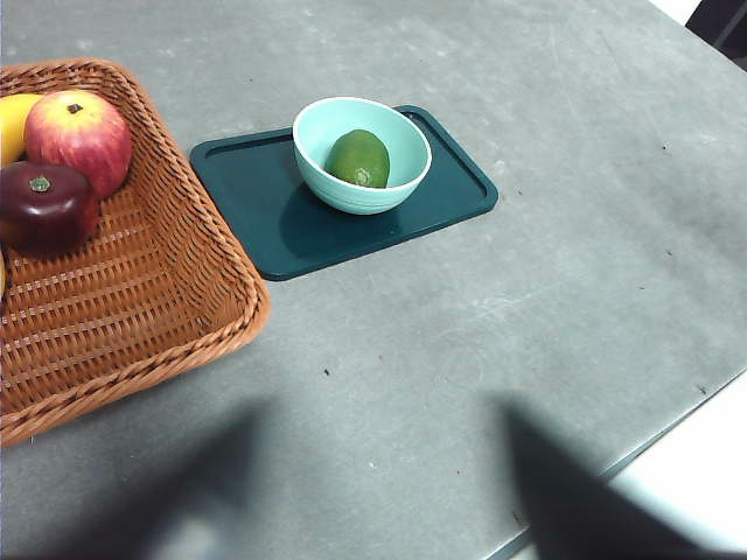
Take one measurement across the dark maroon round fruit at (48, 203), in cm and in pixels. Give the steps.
Physical size ≈ 5.7 cm
Edges: (48, 165), (48, 253)
Size in the image = 253 - 165 = 88 px
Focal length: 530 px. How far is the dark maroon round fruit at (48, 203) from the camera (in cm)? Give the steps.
Distance = focal length · physical size / size in the image = 530 · 5.7 / 88 = 34.3 cm
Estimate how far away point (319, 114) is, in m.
0.469
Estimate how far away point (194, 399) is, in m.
0.345
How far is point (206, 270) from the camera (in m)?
0.360
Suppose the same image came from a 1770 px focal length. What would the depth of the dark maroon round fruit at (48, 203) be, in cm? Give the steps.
Distance = focal length · physical size / size in the image = 1770 · 5.7 / 88 = 114.6 cm
